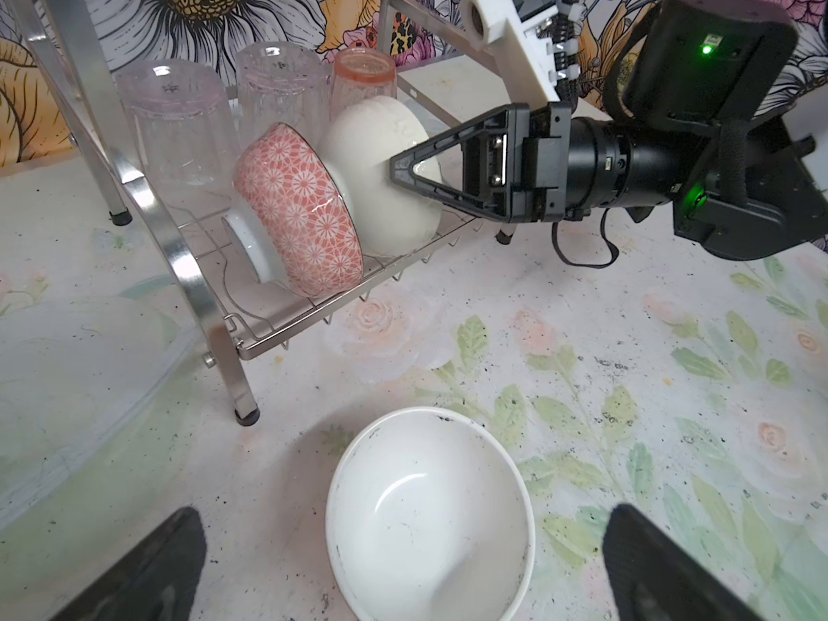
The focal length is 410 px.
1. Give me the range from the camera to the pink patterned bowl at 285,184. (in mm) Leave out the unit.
237
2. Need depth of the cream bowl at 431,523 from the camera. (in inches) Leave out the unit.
10.9
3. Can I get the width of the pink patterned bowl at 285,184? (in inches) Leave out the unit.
1.9
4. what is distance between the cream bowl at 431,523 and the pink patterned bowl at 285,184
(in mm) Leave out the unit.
225
